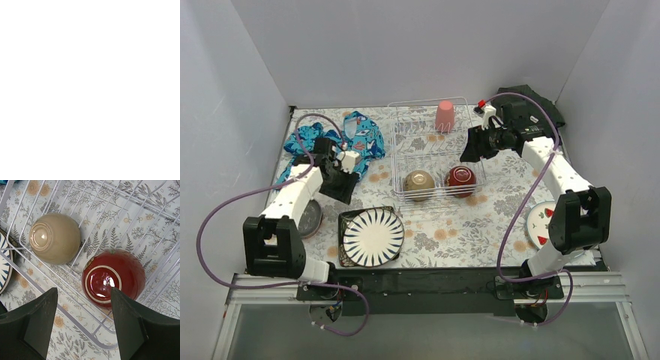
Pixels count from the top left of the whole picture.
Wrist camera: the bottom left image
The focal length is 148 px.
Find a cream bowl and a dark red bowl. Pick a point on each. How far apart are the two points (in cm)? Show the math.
Cream bowl: pixel (54, 237), depth ≈ 25.9 cm
Dark red bowl: pixel (114, 279), depth ≈ 21.8 cm
Gap in the image plane ≈ 12.1 cm
Depth gap = 25.9 − 21.8 = 4.1 cm
Distance = √(gap in the image plane² + depth gap²) = √(12.1² + 4.1²) = 12.8 cm
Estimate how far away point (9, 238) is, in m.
0.397
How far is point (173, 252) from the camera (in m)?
0.257
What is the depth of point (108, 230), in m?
0.306
